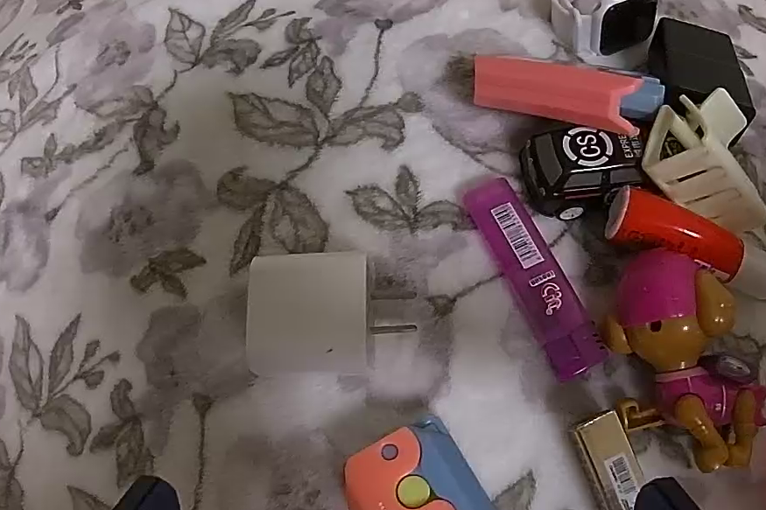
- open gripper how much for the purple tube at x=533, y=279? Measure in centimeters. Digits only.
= 2.0
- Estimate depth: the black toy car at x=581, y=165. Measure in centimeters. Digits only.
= 17.9
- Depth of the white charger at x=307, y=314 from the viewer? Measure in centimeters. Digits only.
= 17.6
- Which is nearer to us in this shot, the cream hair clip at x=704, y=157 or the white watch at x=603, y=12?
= cream hair clip
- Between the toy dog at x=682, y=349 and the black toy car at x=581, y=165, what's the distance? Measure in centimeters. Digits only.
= 7.3
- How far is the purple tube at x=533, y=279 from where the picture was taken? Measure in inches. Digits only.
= 7.3
